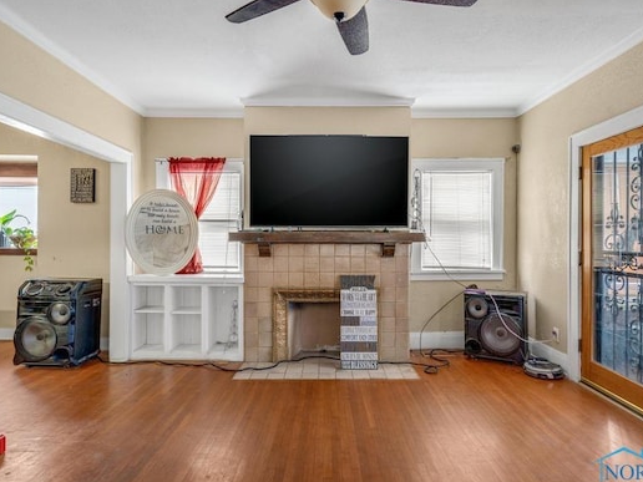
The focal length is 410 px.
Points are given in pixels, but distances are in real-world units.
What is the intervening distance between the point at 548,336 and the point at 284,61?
3.43m

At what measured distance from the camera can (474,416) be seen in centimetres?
274

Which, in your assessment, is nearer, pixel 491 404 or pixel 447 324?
pixel 491 404

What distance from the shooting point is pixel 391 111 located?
13.1 feet

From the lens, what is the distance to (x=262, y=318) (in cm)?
394

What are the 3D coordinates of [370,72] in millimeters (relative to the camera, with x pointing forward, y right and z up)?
(3404, 416, 1414)

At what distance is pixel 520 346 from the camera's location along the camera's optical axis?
12.5ft

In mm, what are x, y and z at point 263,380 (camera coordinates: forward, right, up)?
(3474, -491, -1189)

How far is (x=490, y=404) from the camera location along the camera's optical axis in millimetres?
2940

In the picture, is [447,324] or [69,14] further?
[447,324]

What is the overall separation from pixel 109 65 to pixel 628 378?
182 inches

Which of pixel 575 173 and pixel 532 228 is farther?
pixel 532 228

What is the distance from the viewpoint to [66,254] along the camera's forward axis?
14.2 ft

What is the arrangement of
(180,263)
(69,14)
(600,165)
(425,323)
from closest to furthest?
(69,14), (600,165), (180,263), (425,323)

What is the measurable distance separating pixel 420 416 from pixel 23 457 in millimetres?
2371

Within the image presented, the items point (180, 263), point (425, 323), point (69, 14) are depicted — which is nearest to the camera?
point (69, 14)

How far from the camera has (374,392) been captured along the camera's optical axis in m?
3.18

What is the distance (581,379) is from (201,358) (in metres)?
3.42

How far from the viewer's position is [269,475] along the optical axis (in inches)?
81.9

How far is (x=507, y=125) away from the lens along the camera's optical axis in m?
4.37

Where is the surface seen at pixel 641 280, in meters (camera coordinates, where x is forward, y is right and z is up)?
(2.74, 2.20, -0.28)

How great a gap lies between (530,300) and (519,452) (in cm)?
218

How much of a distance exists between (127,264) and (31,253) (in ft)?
5.04
